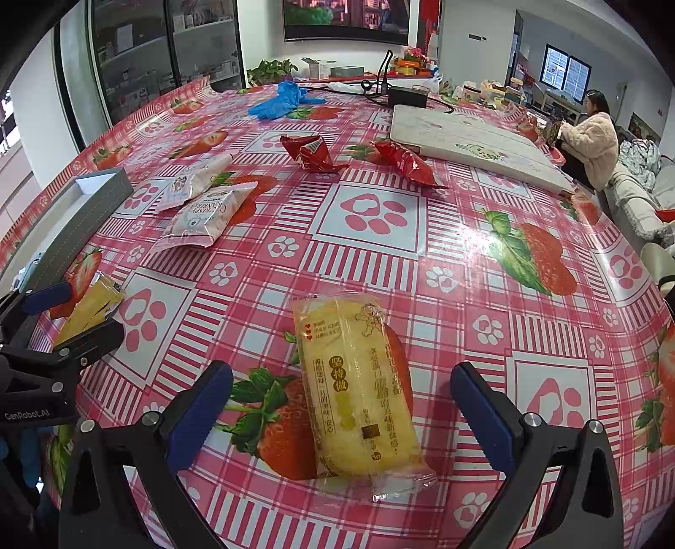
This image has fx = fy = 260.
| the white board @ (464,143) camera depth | 24.7cm |
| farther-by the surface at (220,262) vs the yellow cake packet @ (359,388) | 5.6cm |
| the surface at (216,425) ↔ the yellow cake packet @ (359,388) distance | 6.8cm |
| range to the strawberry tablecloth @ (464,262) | 15.1cm |
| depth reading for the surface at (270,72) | 142.1cm |
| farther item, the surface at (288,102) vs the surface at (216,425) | the surface at (288,102) |
